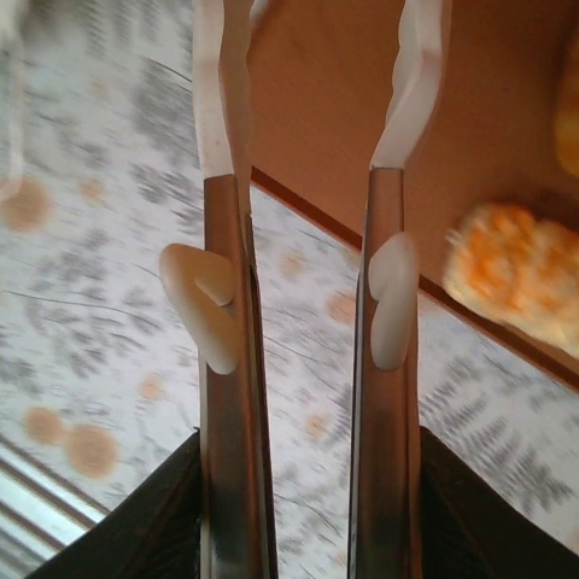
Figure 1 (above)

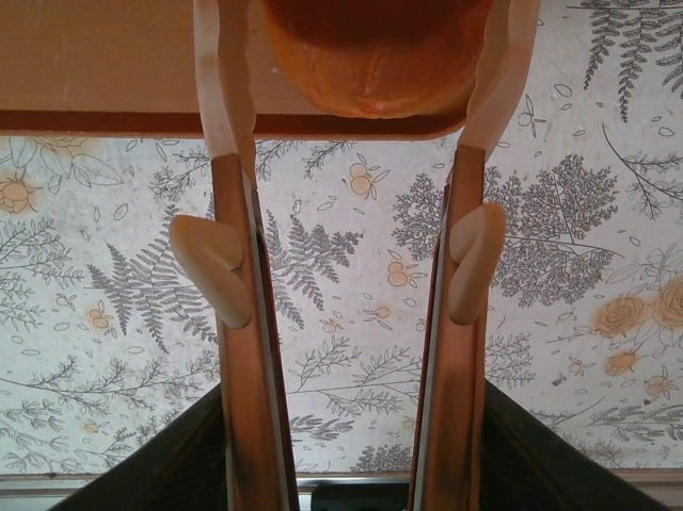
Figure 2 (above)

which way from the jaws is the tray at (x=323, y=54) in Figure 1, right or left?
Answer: Right
